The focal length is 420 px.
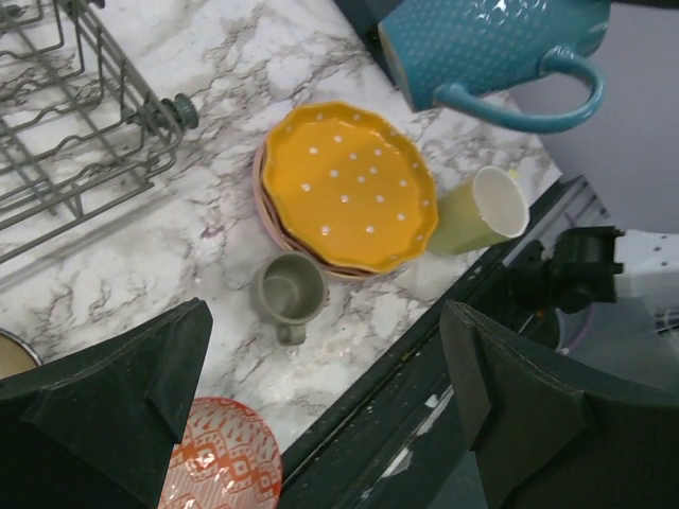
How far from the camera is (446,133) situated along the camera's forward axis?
2.003ft

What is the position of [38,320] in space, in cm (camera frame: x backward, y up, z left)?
(-32.1, -4.8, 23.8)

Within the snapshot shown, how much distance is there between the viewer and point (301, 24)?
21.00 inches

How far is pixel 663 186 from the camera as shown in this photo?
67.6cm

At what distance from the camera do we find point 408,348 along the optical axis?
18.99 inches

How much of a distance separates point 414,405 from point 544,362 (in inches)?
15.76

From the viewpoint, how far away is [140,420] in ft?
0.334

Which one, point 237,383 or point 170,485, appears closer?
point 170,485

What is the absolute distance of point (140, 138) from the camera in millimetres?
376

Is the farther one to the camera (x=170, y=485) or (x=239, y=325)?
(x=239, y=325)

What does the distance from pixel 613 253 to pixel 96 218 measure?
1.708ft

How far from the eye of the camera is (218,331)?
38.3cm

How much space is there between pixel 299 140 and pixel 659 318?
2.400ft

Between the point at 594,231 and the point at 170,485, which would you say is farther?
the point at 594,231

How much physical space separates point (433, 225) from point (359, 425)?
0.733 ft

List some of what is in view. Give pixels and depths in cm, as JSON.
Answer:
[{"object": "small grey cup", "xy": [289, 290], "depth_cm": 42.1}, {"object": "yellow-green mug", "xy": [483, 209], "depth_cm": 46.5}]

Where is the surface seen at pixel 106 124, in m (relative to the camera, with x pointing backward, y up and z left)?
(-0.384, 0.126, 0.221)

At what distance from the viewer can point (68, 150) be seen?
0.362m
